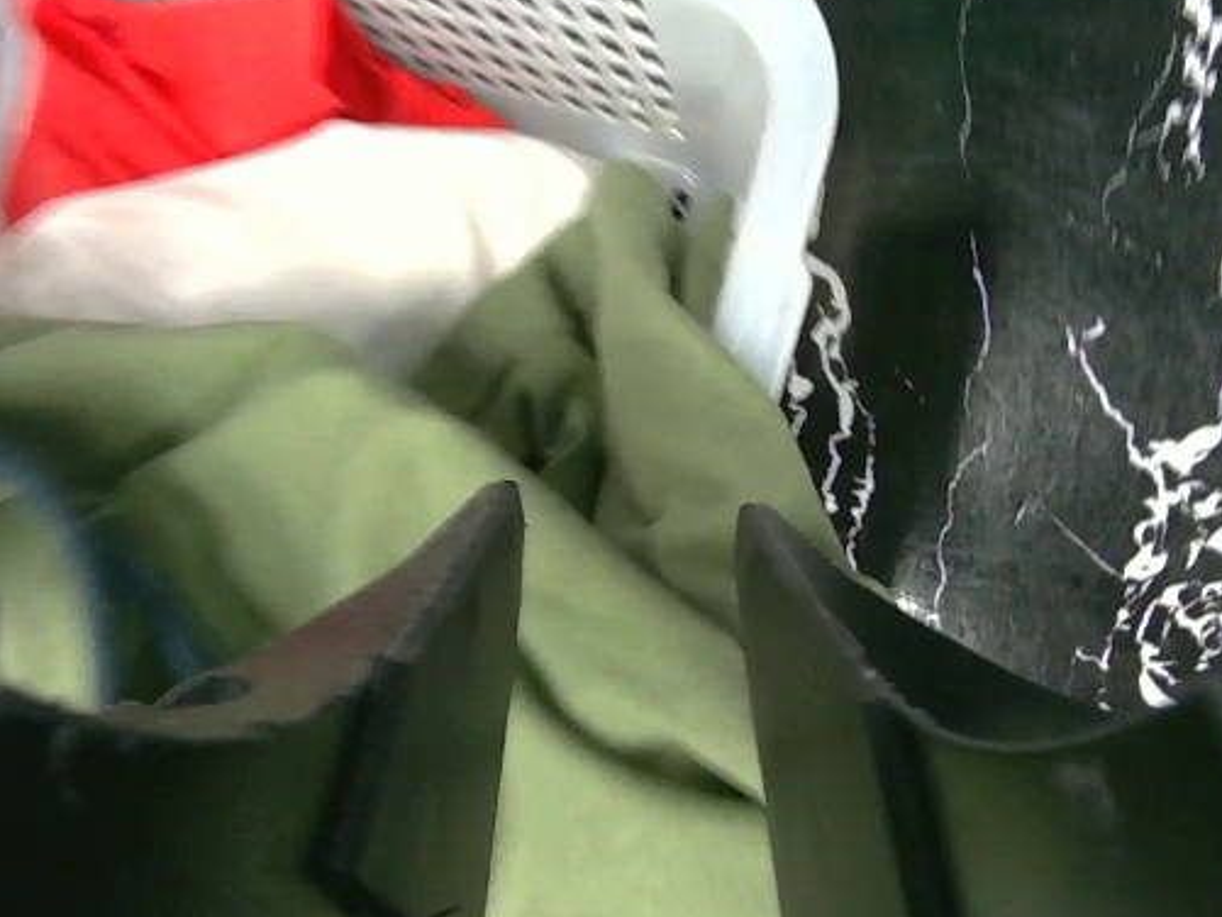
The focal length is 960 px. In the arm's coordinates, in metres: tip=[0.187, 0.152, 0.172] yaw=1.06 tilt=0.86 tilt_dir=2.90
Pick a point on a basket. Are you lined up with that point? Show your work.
Basket: at (635, 32)
Spot straight below the gripper: (687, 488)
Gap right in the picture ~ -0.021 m
Gap up in the picture ~ 0.104 m
Picture right, in the arm's axes = (cos(yaw), sin(yaw)) = (cos(1.06), sin(1.06)) = (0.489, 0.872)
Picture up, in the arm's axes = (-sin(yaw), cos(yaw)) = (-0.872, 0.489)
Move = gap right * picture right + gap up * picture up = -0.021 * (0.489, 0.872) + 0.104 * (-0.872, 0.489) = (-0.101, 0.033) m
Goal = tip + move = (0.187, 0.152) + (-0.101, 0.033) = (0.086, 0.185) m
Distance to move = sqrt((-0.101)**2 + 0.033**2) = 0.106 m
Lined up (within 0.02 m)? 0.106 >= 0.02, so no
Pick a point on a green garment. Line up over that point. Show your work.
Green garment: at (262, 467)
Spot straight below the gripper: (687, 488)
Gap right in the picture ~ -0.088 m
Gap up in the picture ~ 0.004 m
Picture right, in the arm's axes = (cos(yaw), sin(yaw)) = (cos(1.06), sin(1.06)) = (0.489, 0.872)
Picture up, in the arm's axes = (-sin(yaw), cos(yaw)) = (-0.872, 0.489)
Move = gap right * picture right + gap up * picture up = -0.088 * (0.489, 0.872) + 0.004 * (-0.872, 0.489) = (-0.047, -0.075) m
Goal = tip + move = (0.187, 0.152) + (-0.047, -0.075) = (0.140, 0.077) m
Distance to move = sqrt((-0.047)**2 + (-0.075)**2) = 0.089 m
Lined up already (within 0.02 m)? 0.089 >= 0.02, so no
